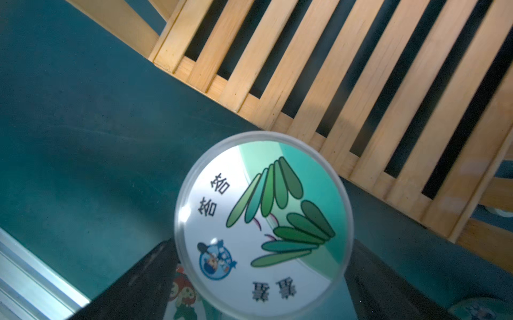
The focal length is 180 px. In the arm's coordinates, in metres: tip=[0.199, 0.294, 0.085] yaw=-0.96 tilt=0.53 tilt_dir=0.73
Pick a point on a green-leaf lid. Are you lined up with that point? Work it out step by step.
Green-leaf lid: pixel (264, 211)
Going straight down, the gripper lands at: (258, 252)
Error right in the picture ≈ 0.004 m
Error up in the picture ≈ 0.024 m
Picture right, in the arm's axes = (cos(yaw), sin(yaw)) = (cos(-0.96), sin(-0.96)) = (0.574, -0.819)
Picture up, in the arm's axes = (-sin(yaw), cos(yaw)) = (0.819, 0.574)
Move = error right × picture right + error up × picture up = 0.004 × (0.574, -0.819) + 0.024 × (0.819, 0.574) = (0.022, 0.011) m
Target = tip + move = (0.199, 0.294) + (0.022, 0.011) = (0.221, 0.305) m
Length of the move = √(0.022² + 0.011²) = 0.025 m
Lined up (within 0.02 m)? 0.025 ≥ 0.02, so no
